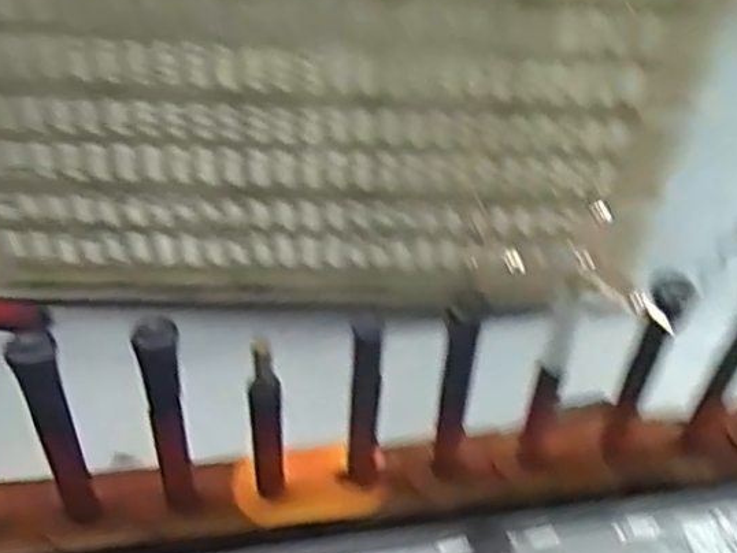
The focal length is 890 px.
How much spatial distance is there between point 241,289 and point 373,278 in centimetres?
9.5

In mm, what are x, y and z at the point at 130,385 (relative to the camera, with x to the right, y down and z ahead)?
(-166, 77, 656)

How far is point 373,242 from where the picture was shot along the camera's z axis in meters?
0.687

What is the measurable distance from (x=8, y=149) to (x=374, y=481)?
0.302 m

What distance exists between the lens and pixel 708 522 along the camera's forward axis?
545 mm

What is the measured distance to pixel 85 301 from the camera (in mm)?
651

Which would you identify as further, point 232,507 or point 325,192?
point 325,192

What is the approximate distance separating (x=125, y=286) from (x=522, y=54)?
12.74 inches

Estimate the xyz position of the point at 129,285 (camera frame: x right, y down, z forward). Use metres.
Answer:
(-0.167, 0.006, 0.653)

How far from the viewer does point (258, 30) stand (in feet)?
1.681

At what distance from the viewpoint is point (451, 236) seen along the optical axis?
2.065 ft

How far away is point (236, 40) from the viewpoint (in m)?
0.519

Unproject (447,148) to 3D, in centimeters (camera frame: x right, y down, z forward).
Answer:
(5.2, -8.3, 56.9)

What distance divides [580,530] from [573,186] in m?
0.224

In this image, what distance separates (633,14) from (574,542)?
1.034 ft

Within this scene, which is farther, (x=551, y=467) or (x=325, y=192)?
(x=325, y=192)

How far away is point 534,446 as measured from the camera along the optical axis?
529mm

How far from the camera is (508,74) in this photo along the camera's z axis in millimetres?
548

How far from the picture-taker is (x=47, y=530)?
498 mm

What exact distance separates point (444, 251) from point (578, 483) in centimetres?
19.2
